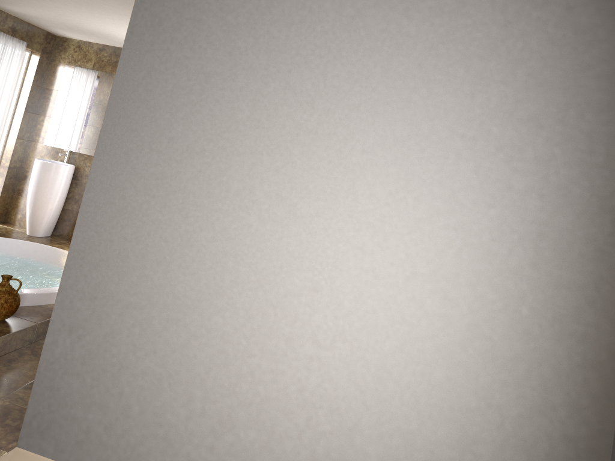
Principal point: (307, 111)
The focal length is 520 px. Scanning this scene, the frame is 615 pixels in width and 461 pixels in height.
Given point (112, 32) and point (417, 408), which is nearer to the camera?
point (417, 408)

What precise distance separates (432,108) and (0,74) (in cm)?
566

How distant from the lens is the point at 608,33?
213cm

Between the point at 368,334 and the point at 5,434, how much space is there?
1.71 metres

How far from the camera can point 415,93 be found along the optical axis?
2.22 meters

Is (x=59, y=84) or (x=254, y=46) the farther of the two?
(x=59, y=84)

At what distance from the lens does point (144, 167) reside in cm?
237

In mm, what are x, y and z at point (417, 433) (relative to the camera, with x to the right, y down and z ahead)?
(426, 1256, 2020)

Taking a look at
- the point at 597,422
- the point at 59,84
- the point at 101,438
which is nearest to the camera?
the point at 597,422

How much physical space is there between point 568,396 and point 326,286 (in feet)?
3.25

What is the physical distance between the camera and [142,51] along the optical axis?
2.46 m

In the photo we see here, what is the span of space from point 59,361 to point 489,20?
7.87 feet

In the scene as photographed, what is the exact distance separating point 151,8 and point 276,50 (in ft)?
2.17

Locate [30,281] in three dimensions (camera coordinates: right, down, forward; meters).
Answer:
(-2.29, 1.41, 4.29)

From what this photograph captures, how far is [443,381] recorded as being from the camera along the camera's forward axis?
2.03 m

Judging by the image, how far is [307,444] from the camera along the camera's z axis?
208cm

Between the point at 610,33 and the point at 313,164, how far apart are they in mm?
1342

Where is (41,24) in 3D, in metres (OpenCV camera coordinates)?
(-3.24, -1.06, 6.31)

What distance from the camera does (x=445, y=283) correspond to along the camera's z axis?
2086 mm

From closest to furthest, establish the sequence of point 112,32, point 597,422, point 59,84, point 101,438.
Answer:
point 597,422 → point 101,438 → point 112,32 → point 59,84

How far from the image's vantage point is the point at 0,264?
14.9ft

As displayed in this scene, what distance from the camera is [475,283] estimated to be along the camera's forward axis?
207 centimetres

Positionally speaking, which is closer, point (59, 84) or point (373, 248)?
point (373, 248)
